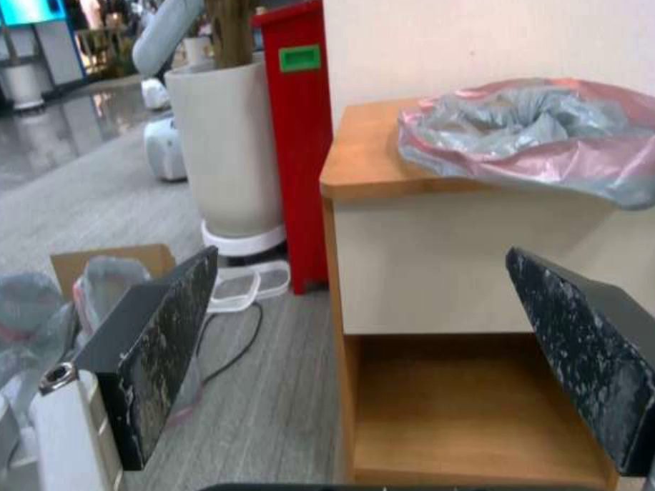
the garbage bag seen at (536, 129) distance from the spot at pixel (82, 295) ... 773mm
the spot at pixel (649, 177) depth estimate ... 269mm
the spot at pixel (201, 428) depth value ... 725mm
